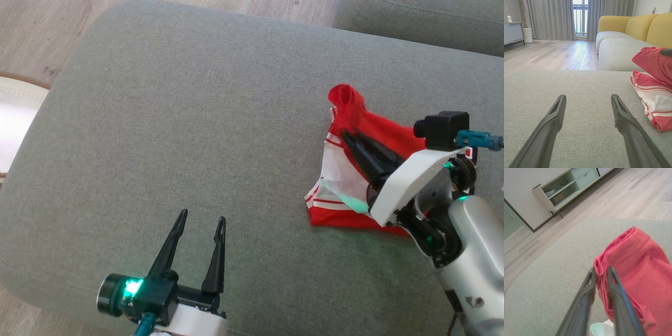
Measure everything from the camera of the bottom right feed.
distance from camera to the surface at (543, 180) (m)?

1.89m.

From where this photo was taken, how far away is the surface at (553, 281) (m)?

0.31m.

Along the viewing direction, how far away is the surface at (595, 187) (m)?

2.27m.

